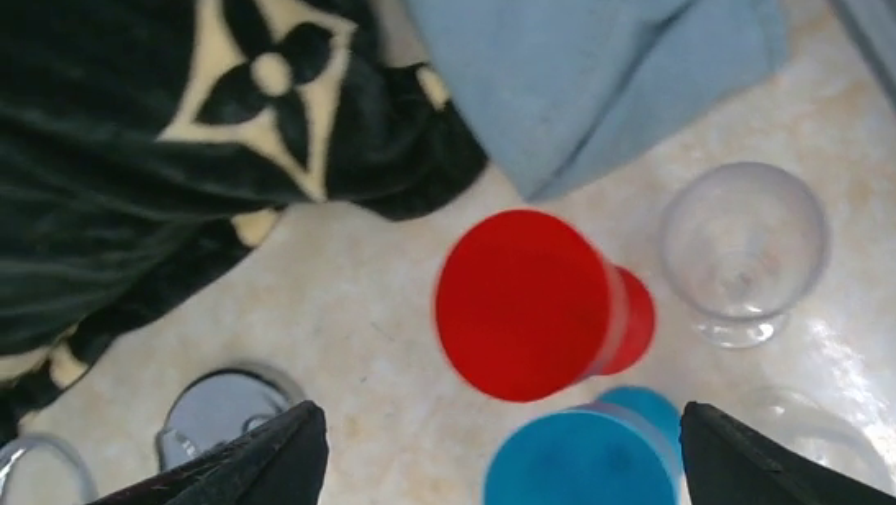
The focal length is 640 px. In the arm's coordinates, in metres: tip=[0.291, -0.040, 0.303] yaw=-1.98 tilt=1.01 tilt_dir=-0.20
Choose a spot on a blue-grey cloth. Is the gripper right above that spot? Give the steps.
Blue-grey cloth: at (580, 43)
Spot straight below the gripper: (610, 403)
Error right in the image ~ -0.034 m
Error up in the image ~ 0.223 m
Image right, in the arm's axes = (cos(yaw), sin(yaw)) = (cos(-1.98), sin(-1.98)) = (-0.398, -0.917)
Image up, in the arm's axes = (-sin(yaw), cos(yaw)) = (0.917, -0.398)
Move = error right * image right + error up * image up = -0.034 * (-0.398, -0.917) + 0.223 * (0.917, -0.398) = (0.218, -0.058) m
Goal = tip + move = (0.291, -0.040) + (0.218, -0.058) = (0.509, -0.098) m
Distance to move = sqrt(0.218**2 + (-0.058)**2) = 0.226 m
Lined up (within 0.02 m)? 0.226 >= 0.02, so no
